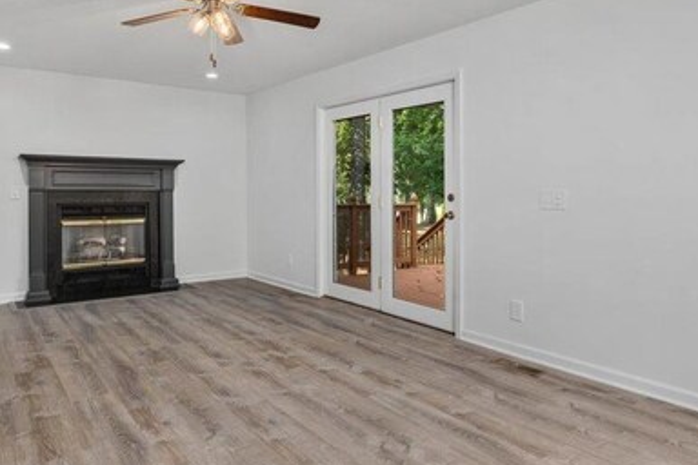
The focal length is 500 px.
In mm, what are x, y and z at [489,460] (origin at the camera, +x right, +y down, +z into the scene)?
(602, 980, 2323)

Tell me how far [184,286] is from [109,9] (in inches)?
136

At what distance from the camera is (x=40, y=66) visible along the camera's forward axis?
15.9 feet

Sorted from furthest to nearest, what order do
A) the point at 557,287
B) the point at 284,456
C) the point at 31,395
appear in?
the point at 557,287, the point at 31,395, the point at 284,456

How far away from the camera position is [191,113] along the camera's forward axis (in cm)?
610

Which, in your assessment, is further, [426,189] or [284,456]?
[426,189]

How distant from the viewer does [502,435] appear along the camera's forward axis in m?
2.55

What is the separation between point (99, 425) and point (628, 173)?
3.23 meters

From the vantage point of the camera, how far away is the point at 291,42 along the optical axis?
13.9 feet

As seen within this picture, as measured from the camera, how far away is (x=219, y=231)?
644cm

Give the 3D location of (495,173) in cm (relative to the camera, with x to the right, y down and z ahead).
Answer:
(106, -45, 376)

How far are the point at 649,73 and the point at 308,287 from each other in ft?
12.5

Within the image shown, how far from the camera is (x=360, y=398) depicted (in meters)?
2.92

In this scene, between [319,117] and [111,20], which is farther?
[319,117]

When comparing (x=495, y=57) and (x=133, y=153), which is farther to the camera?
(x=133, y=153)

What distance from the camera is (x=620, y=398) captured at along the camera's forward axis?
119 inches

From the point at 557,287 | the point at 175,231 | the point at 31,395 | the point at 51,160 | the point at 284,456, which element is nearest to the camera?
the point at 284,456

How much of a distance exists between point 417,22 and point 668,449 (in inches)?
120

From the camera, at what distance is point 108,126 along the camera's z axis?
5.51 metres

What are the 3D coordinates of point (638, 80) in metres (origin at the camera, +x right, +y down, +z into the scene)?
(1.67, -0.89, 2.98)

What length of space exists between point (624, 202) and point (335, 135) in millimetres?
2984

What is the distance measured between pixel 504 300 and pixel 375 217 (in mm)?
1544

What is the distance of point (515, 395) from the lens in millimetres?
3032
